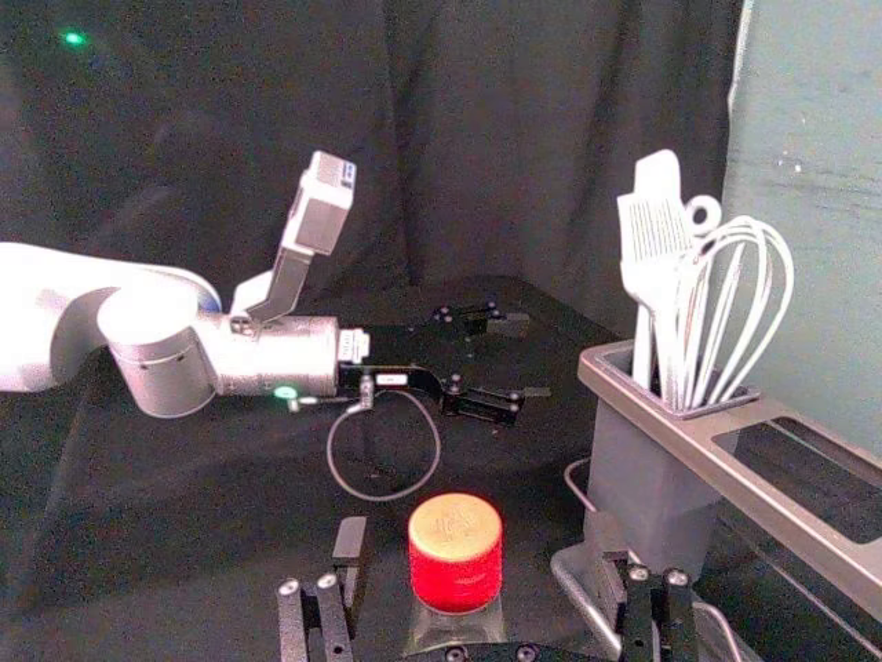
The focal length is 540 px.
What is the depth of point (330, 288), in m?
0.810
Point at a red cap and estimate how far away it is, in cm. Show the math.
Location: (455, 531)
Edges: (409, 553), (500, 553)
Size in pixels = 500 - 409 = 91 px
Actual size ≈ 2.7 cm
Depth = focal length · actual size / size in pixels = 540 · 2.7 / 91 = 16.0 cm
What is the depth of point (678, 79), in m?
0.772
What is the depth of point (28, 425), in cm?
74.1
